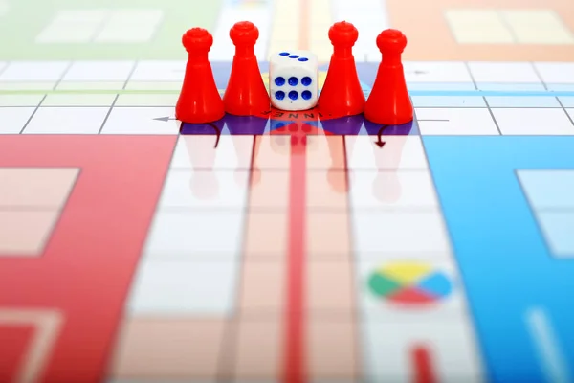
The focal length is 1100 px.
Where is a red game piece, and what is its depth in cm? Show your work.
Position in the image: (199, 82)
Edges: (197, 28), (200, 123)
Size in pixels = √((200 − 197)² + (123 − 28)²) = 95 px
Real size ≈ 2.4 cm
Distance from the camera = focal length × real size / size in pixels = 1100 × 2.4 / 95 = 27.8 cm
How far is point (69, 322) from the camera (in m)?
0.207
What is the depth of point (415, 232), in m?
0.230
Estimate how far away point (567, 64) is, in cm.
32.1
